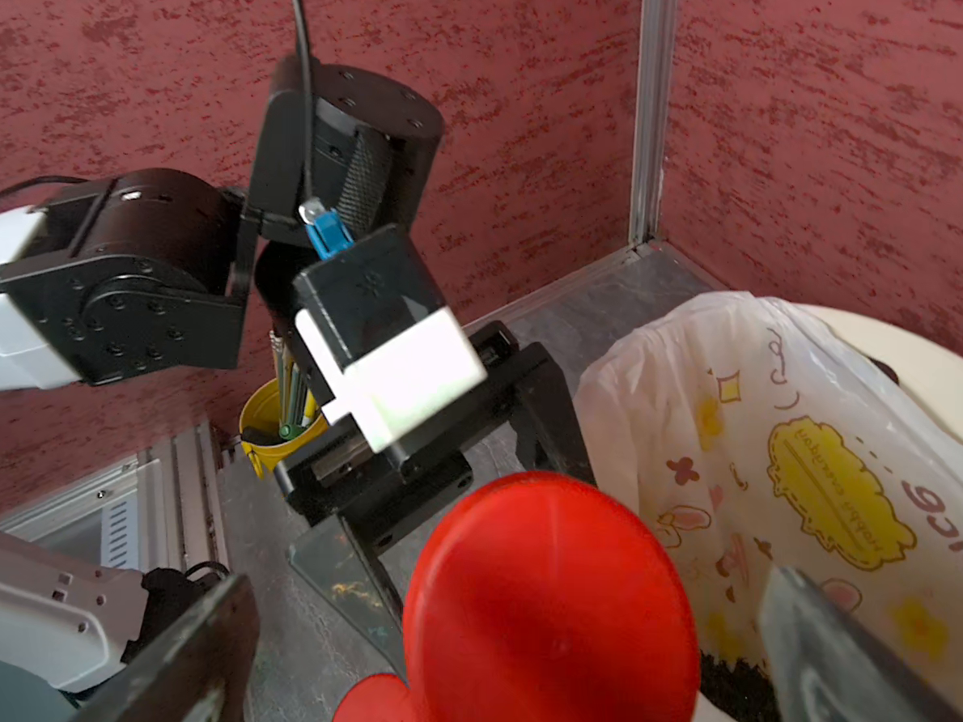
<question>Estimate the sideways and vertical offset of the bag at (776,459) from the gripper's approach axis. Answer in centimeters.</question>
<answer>It's 19.0 cm right and 18.0 cm down in the gripper's frame.</answer>
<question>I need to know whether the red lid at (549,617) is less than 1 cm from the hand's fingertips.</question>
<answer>no</answer>
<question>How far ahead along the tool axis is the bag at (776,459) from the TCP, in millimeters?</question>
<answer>Looks like 238 mm.</answer>
